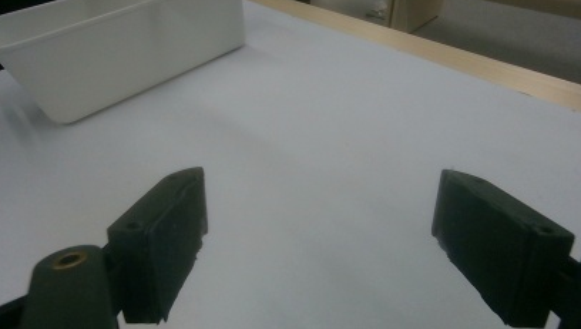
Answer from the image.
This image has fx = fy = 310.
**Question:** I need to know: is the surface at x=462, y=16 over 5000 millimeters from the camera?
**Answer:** No

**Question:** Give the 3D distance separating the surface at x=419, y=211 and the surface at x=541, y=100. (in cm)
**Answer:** 20.5 centimeters

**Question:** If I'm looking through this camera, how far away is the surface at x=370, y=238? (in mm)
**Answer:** 222 millimeters

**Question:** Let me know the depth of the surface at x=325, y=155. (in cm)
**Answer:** 28.3 centimeters

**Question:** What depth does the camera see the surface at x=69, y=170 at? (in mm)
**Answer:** 294 millimeters

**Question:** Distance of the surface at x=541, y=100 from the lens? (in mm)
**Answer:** 314 millimeters

